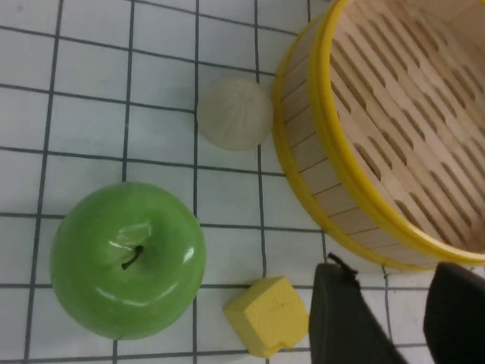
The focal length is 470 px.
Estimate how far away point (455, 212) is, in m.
0.348
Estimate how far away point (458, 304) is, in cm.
10.0
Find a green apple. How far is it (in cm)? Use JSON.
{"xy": [128, 259], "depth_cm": 22.0}
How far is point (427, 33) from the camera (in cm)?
38.9
